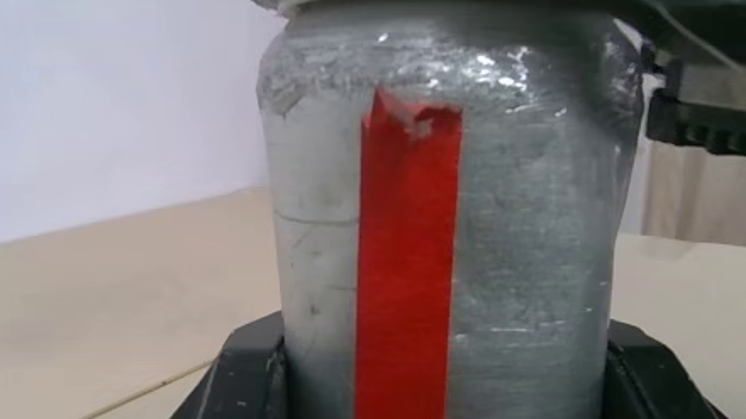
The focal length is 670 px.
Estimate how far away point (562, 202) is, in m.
0.064
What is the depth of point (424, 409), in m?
0.067
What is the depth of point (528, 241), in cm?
6.3
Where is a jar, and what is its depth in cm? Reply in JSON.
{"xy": [441, 375], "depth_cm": 6.6}
